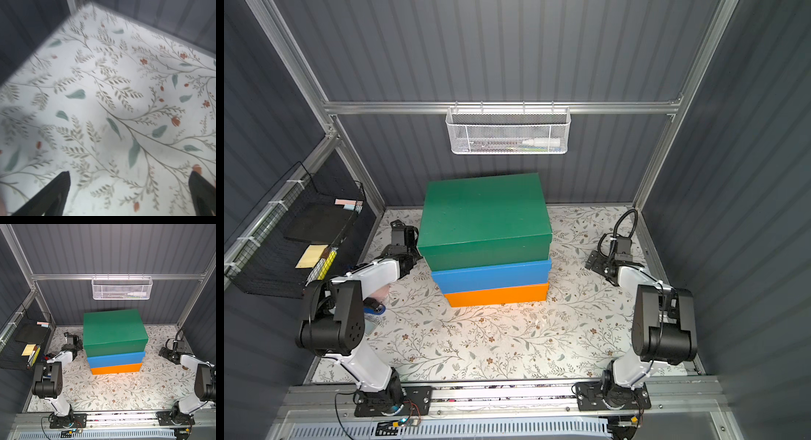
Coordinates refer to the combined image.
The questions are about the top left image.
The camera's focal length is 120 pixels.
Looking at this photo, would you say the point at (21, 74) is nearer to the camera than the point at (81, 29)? Yes.
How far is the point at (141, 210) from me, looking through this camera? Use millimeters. 154
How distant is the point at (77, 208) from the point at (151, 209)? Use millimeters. 95
